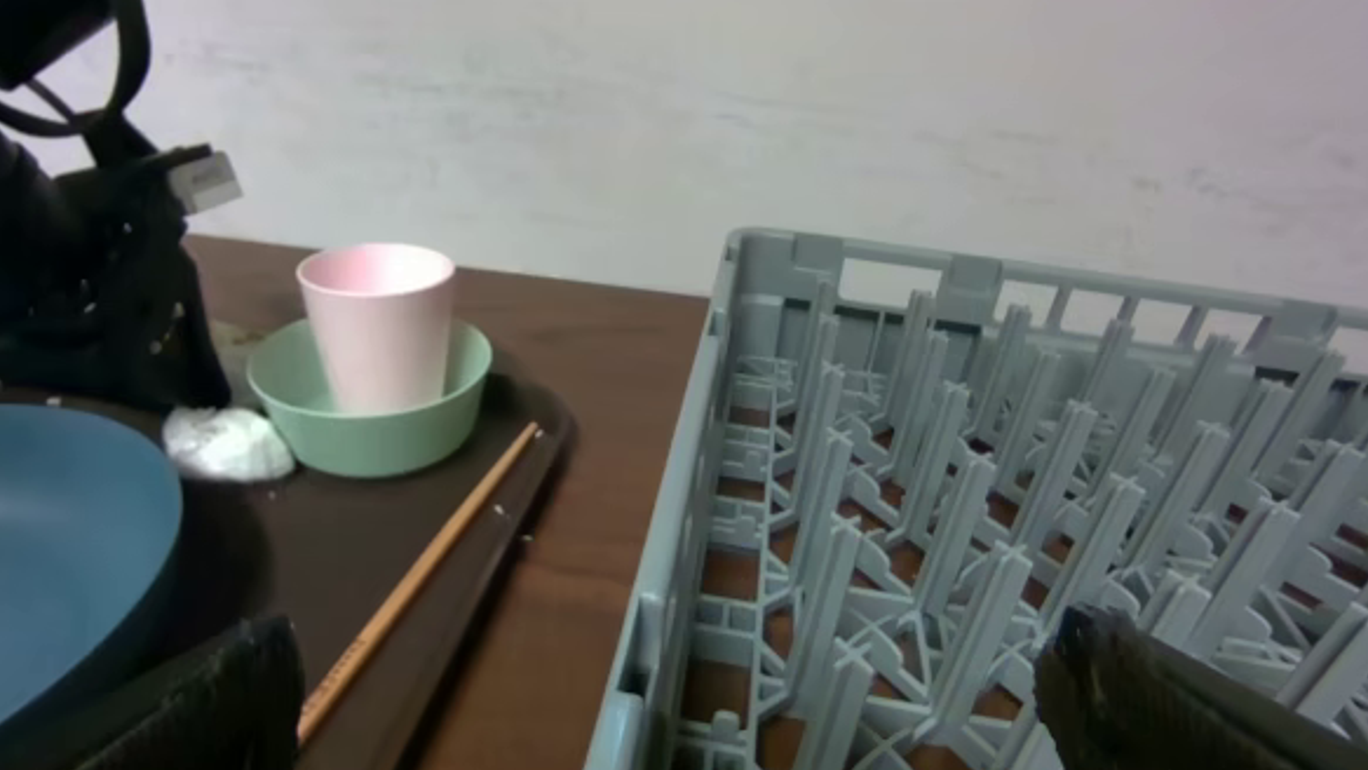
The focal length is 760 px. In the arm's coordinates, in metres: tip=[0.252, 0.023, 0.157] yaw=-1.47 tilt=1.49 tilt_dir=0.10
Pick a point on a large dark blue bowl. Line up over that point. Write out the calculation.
Large dark blue bowl: pixel (48, 491)
Going straight down, the gripper lands: below the picture
Offset right in the picture ≈ -0.261 m
Offset up in the picture ≈ 0.199 m
Picture right, in the arm's axes = (cos(yaw), sin(yaw)) = (cos(-1.47), sin(-1.47)) = (0.101, -0.995)
Picture up, in the arm's axes = (-sin(yaw), cos(yaw)) = (0.995, 0.101)
Move = offset right × picture right + offset up × picture up = -0.261 × (0.101, -0.995) + 0.199 × (0.995, 0.101) = (0.172, 0.280) m
New position = tip + move = (0.252, 0.023) + (0.172, 0.280) = (0.424, 0.303) m
Distance to move = √(0.172² + 0.280²) = 0.329 m
Lined up already (within 0.02 m)? 0.329 ≥ 0.02, so no
